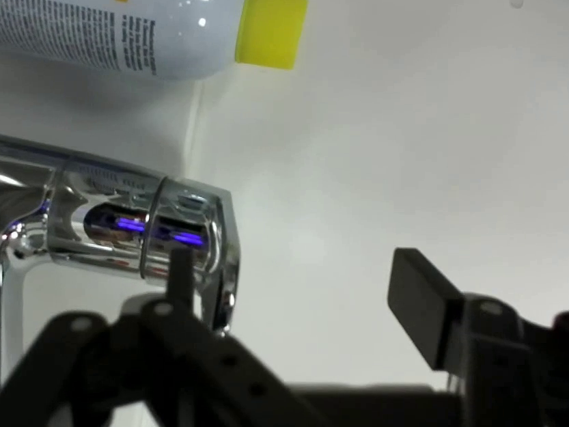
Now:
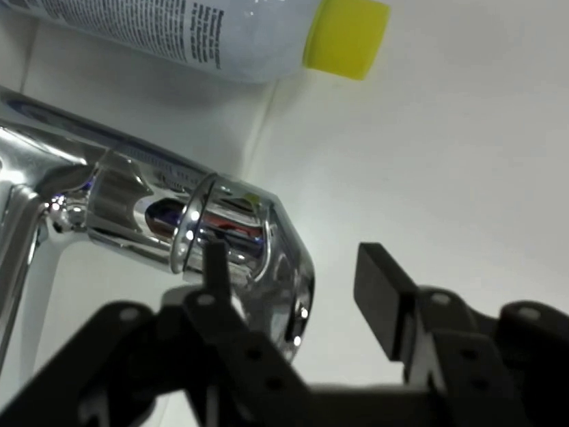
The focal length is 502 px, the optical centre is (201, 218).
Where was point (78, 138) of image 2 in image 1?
[17, 161]
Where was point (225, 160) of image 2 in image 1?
[164, 161]
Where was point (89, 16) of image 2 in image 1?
[10, 35]
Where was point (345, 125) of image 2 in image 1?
[274, 107]
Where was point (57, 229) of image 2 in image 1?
[19, 256]
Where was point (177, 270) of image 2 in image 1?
[147, 276]
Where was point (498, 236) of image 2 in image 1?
[421, 189]
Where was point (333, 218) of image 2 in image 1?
[276, 196]
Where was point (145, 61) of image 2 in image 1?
[67, 69]
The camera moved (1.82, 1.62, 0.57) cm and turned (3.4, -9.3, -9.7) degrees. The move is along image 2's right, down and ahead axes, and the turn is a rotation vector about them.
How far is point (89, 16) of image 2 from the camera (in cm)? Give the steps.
Match in image 1: (10, 35)
Lens distortion: small
Without the rotation = (10, 35) rotated by (-3.4, 9.3, 9.7) degrees = (130, 54)
Shift in x = 130 − 89 = 41 px
Pixels from centre = 130 − 201 = -71 px
Depth = (focal length × move right − pixels from centre × move ahead) / shift = (502 × 1.82 − (-71) × 0.57) / 41 = (913.64 − (-40.47)) / 41 = 954.11 / 41 = 23.3 cm
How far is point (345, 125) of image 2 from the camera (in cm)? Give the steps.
Match in image 1: (274, 107)
Lens distortion: small
Without the rotation = (274, 107) rotated by (-3.4, 9.3, 9.7) degrees = (374, 155)
Shift in y = 155 − 125 = 30 px
Pixels from centre = 155 − 218 = -63 px
Depth = (focal length × move down − pixels from centre × move ahead) / shift = (502 × 1.62 − (-63) × 0.57) / 30 = (813.24 − (-35.91)) / 30 = 849.15 / 30 = 28.3 cm
